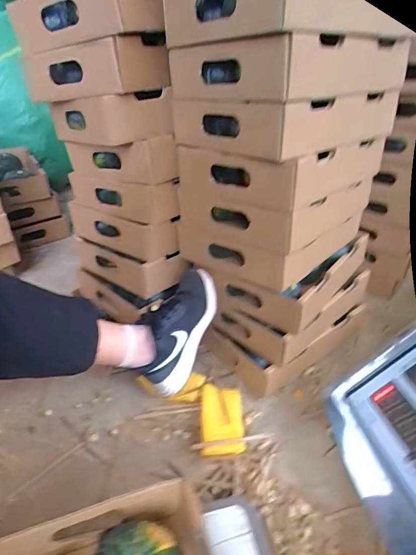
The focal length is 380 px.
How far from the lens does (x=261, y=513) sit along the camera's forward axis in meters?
0.526

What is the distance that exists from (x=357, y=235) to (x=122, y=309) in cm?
50.6

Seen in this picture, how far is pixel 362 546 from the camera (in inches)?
19.50

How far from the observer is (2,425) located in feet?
2.090

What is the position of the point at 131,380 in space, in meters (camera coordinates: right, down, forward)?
(-0.144, 0.194, 0.721)

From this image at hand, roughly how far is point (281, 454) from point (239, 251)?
12.89 inches

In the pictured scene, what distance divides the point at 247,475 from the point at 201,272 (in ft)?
1.096

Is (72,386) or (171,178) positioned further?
(72,386)

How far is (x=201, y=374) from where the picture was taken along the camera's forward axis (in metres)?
0.728

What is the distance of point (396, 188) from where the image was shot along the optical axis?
821mm

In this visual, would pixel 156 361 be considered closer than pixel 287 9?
No

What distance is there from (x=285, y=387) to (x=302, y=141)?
437 millimetres

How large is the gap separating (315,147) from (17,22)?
1.544 ft

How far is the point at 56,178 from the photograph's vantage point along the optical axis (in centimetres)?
134.1

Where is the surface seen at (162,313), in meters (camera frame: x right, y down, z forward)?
(-0.079, 0.063, 0.662)

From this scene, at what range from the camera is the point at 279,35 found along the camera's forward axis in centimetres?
42.3

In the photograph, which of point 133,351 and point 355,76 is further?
point 133,351

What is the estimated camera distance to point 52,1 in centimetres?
53.3

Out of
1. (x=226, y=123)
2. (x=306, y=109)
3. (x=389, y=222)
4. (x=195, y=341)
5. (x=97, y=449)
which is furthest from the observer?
(x=389, y=222)

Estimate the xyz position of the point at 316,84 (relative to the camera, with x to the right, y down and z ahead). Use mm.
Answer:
(136, -242, 480)

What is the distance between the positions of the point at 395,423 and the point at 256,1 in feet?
1.505

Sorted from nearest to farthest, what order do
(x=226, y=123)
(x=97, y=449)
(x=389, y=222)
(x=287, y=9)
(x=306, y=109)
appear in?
(x=287, y=9) < (x=306, y=109) < (x=226, y=123) < (x=97, y=449) < (x=389, y=222)

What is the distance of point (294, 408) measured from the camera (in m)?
0.679
